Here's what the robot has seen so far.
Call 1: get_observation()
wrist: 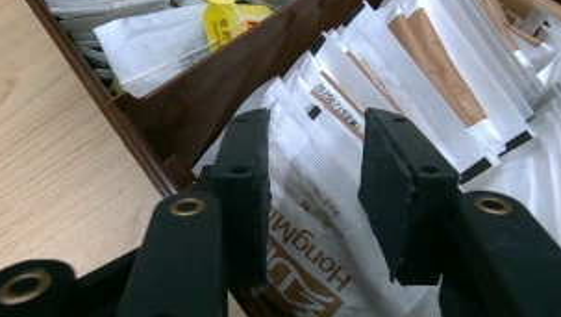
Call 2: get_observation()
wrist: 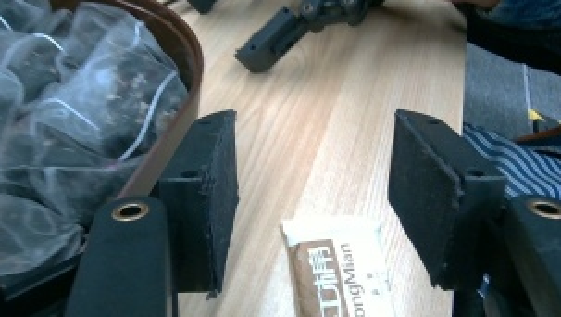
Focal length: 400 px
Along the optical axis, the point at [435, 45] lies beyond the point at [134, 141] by 7 in.
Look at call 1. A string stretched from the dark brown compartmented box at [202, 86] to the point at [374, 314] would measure 3 in.
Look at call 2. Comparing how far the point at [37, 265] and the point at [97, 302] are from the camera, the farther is the point at [37, 265].
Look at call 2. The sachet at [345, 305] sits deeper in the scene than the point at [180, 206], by 4 in.
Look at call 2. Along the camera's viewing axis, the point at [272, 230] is 7 in out.
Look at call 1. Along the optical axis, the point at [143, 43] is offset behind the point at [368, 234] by 1 in.
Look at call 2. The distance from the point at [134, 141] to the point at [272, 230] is 3 in.
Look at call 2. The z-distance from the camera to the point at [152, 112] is 6 in.
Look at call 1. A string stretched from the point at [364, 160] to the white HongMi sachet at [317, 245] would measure 1 in.
